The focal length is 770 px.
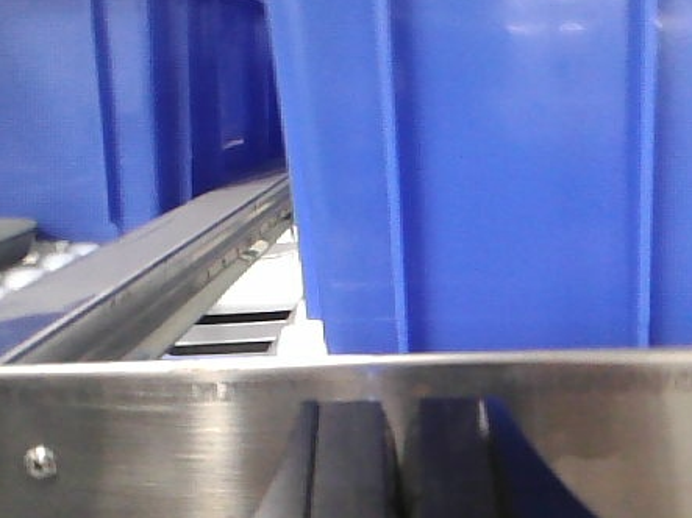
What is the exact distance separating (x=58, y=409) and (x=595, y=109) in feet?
0.54

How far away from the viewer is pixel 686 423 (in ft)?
0.70

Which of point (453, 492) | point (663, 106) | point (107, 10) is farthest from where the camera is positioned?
point (107, 10)

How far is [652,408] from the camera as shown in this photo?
0.22 meters

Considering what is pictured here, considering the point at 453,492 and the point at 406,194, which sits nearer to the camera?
the point at 453,492

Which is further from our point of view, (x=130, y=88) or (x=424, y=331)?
(x=130, y=88)

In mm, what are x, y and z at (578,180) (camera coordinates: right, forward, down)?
(63, 206, -21)

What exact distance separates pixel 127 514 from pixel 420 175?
0.12 meters

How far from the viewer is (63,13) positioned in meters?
0.45

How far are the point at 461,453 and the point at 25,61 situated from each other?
441 millimetres

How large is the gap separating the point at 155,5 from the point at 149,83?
1.75 inches

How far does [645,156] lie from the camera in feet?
0.64

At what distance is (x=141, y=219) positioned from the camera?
48.7cm

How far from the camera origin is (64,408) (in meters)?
0.22

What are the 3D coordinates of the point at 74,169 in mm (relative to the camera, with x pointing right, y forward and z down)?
(-164, 480, -55)

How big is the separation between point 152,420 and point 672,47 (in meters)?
0.17

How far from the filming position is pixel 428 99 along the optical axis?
8.02 inches

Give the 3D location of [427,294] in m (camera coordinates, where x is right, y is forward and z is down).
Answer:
(0.023, 0.217, 0.010)

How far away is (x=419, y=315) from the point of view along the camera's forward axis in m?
0.22

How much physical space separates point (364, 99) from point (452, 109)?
0.077ft

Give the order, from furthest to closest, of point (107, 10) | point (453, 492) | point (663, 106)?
point (107, 10) > point (663, 106) > point (453, 492)

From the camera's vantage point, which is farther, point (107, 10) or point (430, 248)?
point (107, 10)

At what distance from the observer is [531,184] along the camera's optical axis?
20.8cm
